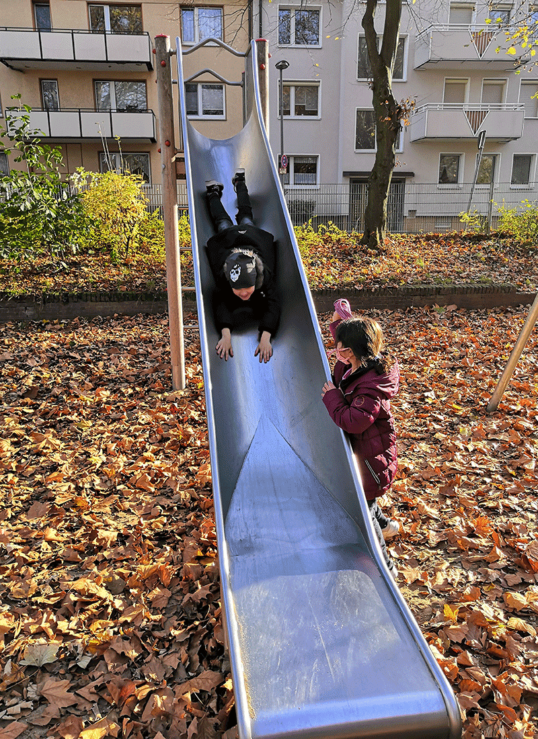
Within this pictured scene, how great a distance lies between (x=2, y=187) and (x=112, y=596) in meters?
7.54

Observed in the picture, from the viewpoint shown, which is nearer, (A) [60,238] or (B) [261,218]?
(B) [261,218]

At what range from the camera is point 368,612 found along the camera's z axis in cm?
213

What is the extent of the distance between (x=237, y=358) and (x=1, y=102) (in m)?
21.4

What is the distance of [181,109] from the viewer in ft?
15.4

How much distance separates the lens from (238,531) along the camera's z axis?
271cm

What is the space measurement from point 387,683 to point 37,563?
2.16 m

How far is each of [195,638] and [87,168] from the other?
70.8ft

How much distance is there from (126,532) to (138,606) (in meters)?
0.67

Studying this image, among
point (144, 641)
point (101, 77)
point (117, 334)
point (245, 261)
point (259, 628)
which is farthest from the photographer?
point (101, 77)

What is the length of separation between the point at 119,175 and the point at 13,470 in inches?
280

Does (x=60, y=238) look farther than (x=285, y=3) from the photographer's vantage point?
No

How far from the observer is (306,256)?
10672 millimetres

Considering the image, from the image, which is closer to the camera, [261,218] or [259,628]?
[259,628]

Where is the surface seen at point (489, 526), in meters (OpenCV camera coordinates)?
(1.42, 1.01, 3.31)

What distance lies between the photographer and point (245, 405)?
142 inches

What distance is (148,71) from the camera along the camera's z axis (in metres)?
20.2

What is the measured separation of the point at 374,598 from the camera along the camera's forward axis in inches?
86.5

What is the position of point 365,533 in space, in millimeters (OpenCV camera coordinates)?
(482, 822, 2561)

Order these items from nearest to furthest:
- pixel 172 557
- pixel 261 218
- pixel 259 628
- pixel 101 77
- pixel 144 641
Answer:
pixel 259 628, pixel 144 641, pixel 172 557, pixel 261 218, pixel 101 77

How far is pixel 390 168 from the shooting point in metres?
11.2

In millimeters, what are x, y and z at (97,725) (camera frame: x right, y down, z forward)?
(-707, 1473, 2115)

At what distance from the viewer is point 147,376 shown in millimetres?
5793
